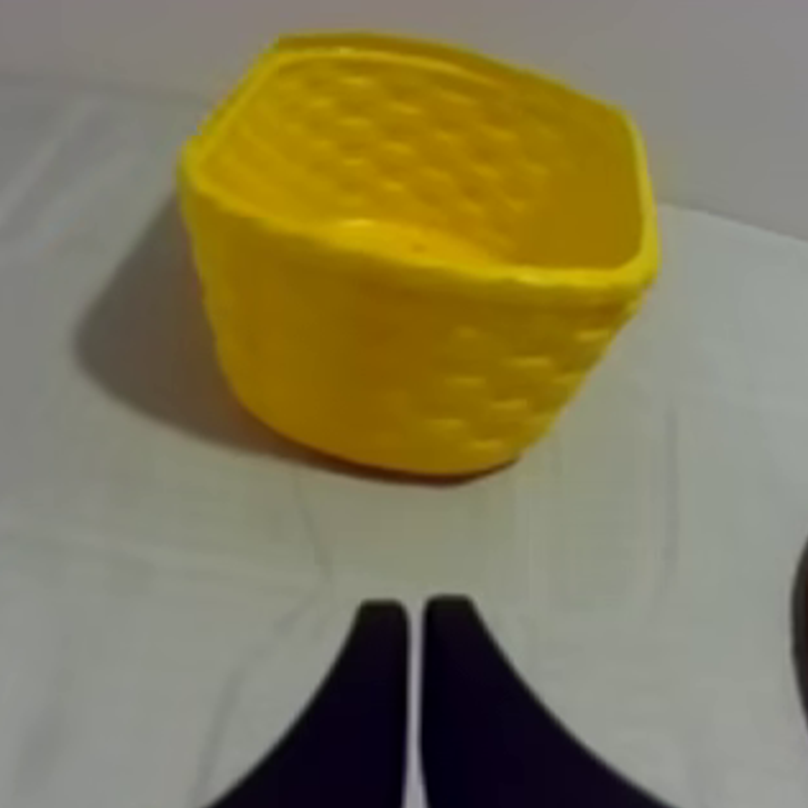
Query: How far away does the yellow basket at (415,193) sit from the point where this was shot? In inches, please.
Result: about 21.7 in
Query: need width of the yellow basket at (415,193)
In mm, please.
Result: about 175 mm
